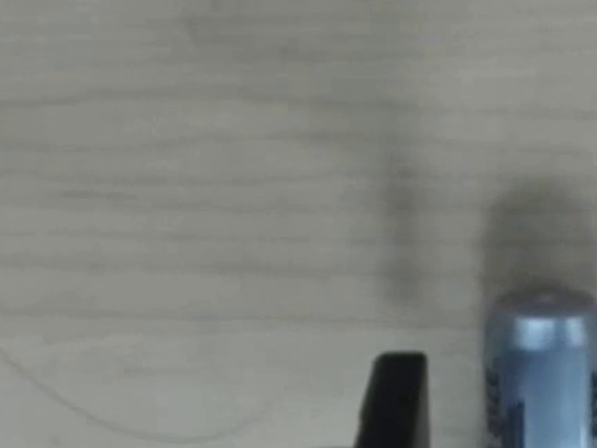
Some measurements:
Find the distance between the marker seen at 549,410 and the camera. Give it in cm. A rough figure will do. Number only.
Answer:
16
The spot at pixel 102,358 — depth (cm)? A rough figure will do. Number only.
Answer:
19
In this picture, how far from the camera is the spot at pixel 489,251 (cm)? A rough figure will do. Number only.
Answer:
17
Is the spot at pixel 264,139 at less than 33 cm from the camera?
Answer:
Yes.
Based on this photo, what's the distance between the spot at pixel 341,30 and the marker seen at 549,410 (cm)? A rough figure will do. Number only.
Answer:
7
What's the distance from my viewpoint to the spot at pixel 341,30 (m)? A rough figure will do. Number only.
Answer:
0.16
